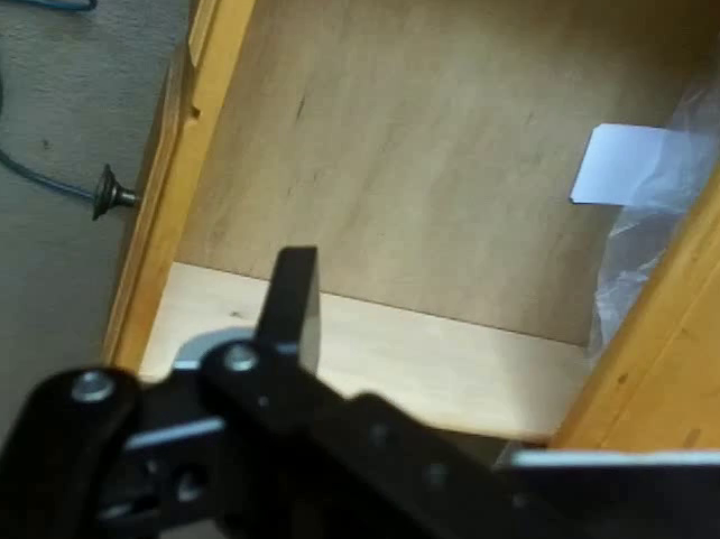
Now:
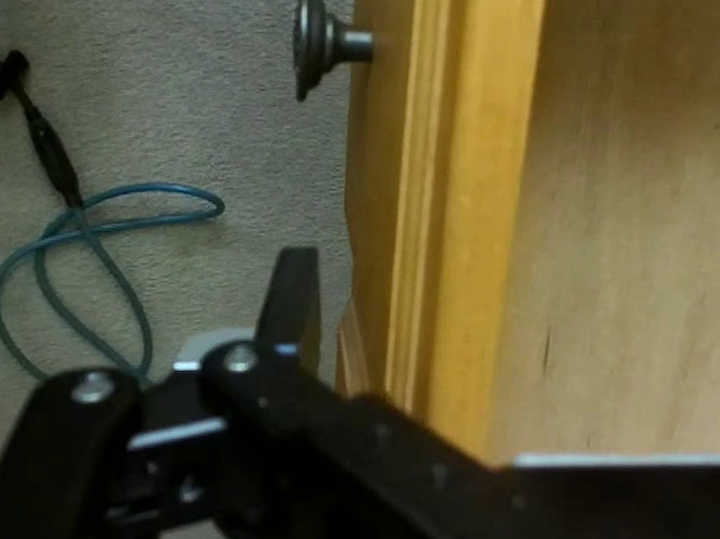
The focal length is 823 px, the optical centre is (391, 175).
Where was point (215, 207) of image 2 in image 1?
[88, 3]
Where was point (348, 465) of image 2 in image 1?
on the gripper
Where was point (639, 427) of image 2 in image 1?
[347, 176]
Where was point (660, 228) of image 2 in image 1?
[386, 47]
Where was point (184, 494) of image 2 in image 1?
on the gripper
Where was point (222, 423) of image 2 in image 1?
on the gripper
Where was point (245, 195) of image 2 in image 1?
[117, 1]
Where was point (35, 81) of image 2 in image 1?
out of view
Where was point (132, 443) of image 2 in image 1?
on the gripper
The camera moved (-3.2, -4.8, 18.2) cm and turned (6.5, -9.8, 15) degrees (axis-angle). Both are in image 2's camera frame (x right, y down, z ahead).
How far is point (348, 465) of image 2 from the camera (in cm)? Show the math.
Same point in image 1: it moves with the camera, so can't triangulate
Depth ≈ 8.7 cm
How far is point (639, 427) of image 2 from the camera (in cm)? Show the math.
Same point in image 1: (347, 176)
Lens distortion: small
Corrected for the turn = (347, 176) rotated by (-6.5, 9.8, -15) degrees = (501, 262)
Parallax in y = 262 - 427 = -165 px
Pixels from centre = 262 - 175 = 87 px
Depth = (focal length · move down - pixels from centre · move ahead) / parallax = (823 · (-4.8) - 87 · 18.2) / (-165) = (-3950.4 - 1583.4) / (-165) = -5533.8 / (-165) = 33.5 cm
